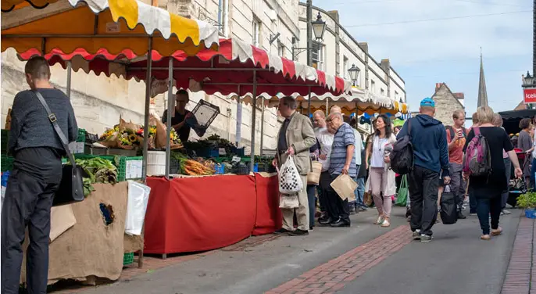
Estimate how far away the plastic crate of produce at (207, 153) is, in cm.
1117.2
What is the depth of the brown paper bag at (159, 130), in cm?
889.1
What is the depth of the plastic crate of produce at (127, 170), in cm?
771.5
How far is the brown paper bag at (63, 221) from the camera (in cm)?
645.3
